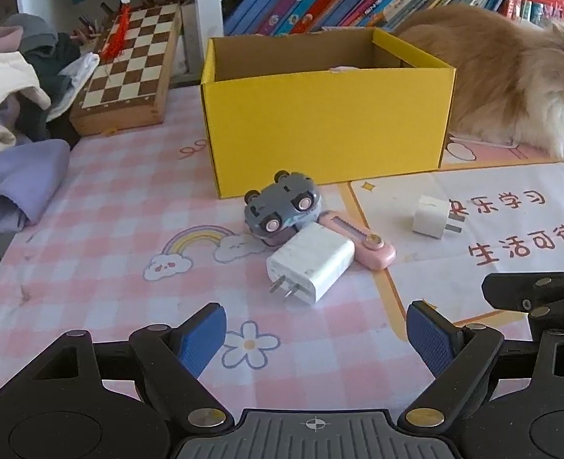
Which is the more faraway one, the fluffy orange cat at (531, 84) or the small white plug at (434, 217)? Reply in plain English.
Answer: Between the fluffy orange cat at (531, 84) and the small white plug at (434, 217), the object deeper in the scene is the fluffy orange cat.
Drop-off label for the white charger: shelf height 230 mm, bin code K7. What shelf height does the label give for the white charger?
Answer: The label gives a shelf height of 230 mm.
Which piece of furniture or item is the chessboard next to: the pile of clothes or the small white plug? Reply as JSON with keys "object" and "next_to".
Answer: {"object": "chessboard", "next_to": "pile of clothes"}
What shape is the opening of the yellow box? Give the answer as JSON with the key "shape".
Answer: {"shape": "rectangle"}
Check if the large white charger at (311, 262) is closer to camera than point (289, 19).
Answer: yep
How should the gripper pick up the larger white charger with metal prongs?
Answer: Grip its body, not the prongs.
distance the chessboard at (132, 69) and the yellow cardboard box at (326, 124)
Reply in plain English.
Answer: In the real scene, the chessboard at (132, 69) and the yellow cardboard box at (326, 124) are separated by 36.2 centimetres, point to point.
